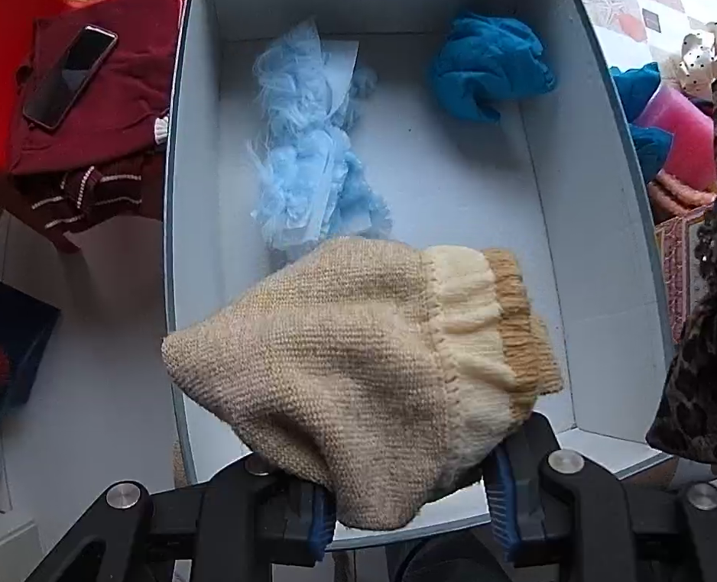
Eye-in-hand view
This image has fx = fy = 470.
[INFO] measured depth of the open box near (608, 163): 20 cm.
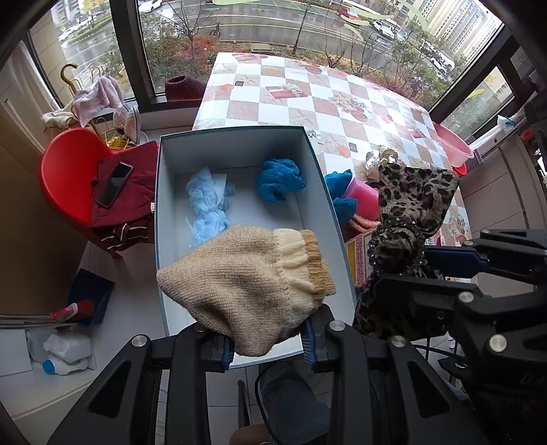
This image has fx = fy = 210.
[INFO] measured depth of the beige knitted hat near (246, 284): 8 cm.
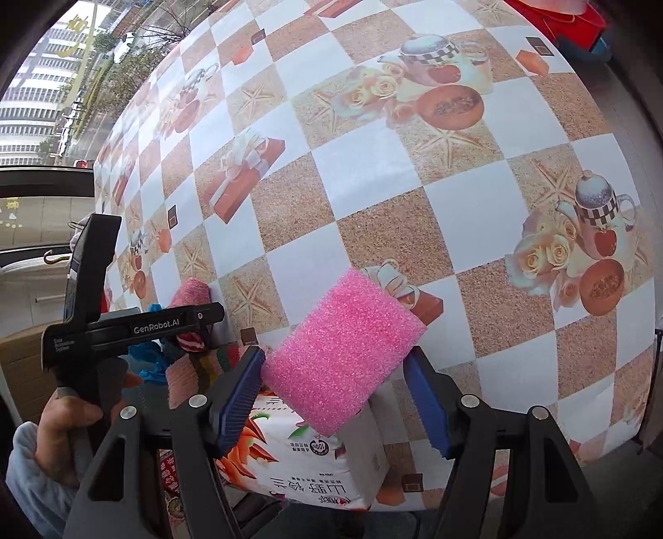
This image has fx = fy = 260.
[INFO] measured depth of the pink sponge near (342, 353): 11 cm.
